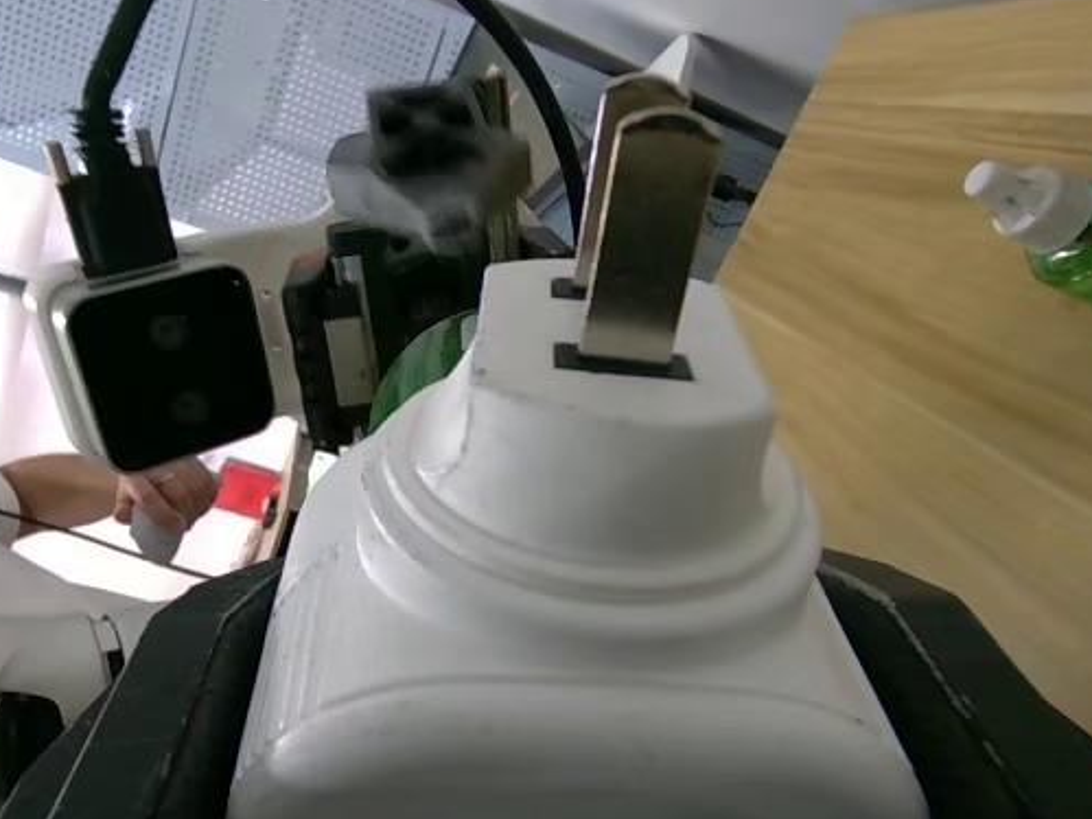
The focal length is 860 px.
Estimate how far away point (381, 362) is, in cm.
20.7
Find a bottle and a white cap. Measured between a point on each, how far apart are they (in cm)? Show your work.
Bottle: at (1086, 233), depth ≈ 31.6 cm
White cap: at (1042, 206), depth ≈ 31.0 cm
Gap across the image ≈ 2.2 cm
Depth gap = 31.6 - 31.0 = 0.6 cm
Total distance = √(gap across the image² + depth gap²) = √(2.2² + 0.6²) = 2.3 cm
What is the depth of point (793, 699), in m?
0.062
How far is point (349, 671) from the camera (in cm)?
6.2
